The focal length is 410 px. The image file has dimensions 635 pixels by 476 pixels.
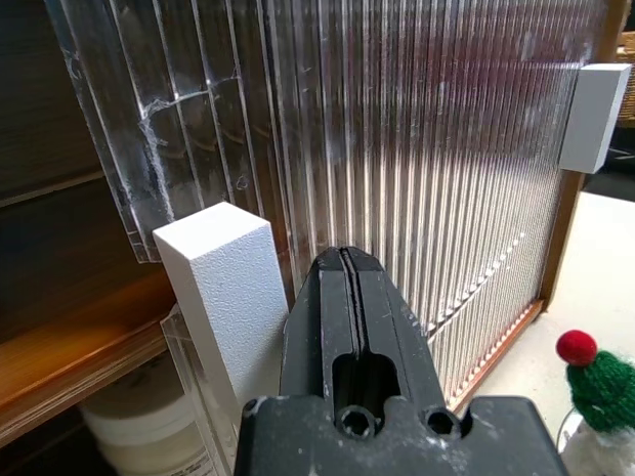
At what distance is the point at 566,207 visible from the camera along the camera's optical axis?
249 mm

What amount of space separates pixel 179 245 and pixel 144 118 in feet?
0.092

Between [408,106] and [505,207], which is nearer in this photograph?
[408,106]

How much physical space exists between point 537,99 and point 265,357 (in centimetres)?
17.2

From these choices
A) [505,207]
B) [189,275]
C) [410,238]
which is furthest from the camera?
[505,207]

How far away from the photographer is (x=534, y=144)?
0.197m

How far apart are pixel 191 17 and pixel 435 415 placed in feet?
0.284

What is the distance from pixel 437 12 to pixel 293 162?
0.065 meters

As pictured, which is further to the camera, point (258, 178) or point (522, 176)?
point (522, 176)

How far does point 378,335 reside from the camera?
73 mm

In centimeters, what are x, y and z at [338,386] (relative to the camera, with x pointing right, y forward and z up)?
(0.4, 7.0, -2.6)

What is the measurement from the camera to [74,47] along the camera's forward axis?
0.077 meters

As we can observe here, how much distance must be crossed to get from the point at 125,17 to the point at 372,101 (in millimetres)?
64

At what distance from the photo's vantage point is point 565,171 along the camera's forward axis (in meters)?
0.234

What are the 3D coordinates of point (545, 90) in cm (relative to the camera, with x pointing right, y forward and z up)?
(10.6, 18.7, 6.9)

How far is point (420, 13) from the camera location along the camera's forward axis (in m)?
0.116

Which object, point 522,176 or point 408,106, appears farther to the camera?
point 522,176

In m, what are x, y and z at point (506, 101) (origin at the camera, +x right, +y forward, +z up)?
(0.077, 0.165, 0.056)

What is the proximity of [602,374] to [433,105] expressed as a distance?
124 millimetres

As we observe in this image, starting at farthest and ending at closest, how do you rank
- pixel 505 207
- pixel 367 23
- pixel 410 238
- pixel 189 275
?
pixel 505 207
pixel 410 238
pixel 367 23
pixel 189 275

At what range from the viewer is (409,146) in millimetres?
132

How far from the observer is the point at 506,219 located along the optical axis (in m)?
0.203

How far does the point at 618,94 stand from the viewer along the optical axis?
21.0cm
